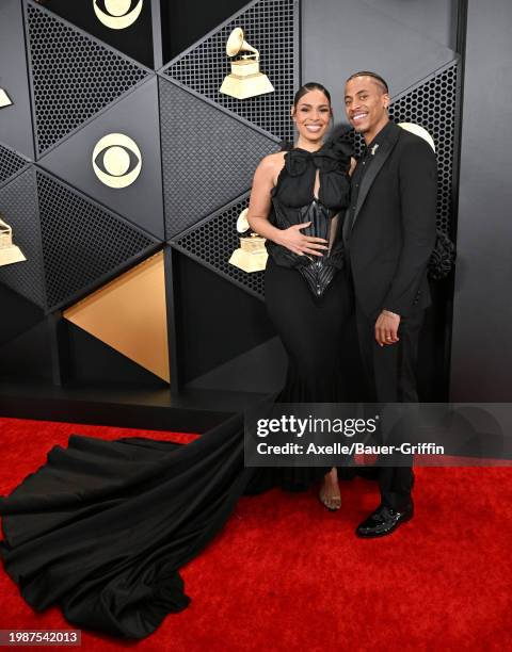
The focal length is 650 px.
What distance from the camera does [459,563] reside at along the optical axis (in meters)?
2.41

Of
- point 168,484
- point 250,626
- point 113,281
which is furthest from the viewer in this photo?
point 113,281

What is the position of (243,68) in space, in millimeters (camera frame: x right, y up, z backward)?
(-62, 1299, -3291)

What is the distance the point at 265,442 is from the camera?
9.27 feet

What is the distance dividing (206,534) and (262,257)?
1500mm

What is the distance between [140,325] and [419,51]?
2.13 m

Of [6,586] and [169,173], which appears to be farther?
[169,173]

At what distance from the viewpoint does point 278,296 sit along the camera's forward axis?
266 cm

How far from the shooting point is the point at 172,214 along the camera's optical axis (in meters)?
3.63

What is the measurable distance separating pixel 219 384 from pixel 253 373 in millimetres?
232

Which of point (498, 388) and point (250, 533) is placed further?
point (498, 388)

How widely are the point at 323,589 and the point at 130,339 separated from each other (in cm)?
213

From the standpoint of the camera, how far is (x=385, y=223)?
7.70 feet

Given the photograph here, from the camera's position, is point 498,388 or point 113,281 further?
point 113,281

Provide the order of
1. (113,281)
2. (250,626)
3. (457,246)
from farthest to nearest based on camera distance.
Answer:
(113,281) → (457,246) → (250,626)

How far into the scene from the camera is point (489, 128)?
2.95 metres

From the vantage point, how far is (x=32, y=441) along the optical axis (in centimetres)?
354

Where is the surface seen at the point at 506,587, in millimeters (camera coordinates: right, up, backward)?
(863, -903, -2252)

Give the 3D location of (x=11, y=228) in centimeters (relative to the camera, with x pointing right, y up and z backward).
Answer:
(-146, 58, -390)

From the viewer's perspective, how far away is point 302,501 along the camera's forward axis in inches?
113

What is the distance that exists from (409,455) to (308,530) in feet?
1.66

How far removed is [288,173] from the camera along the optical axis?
2.58 m

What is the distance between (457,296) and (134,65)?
2.08m
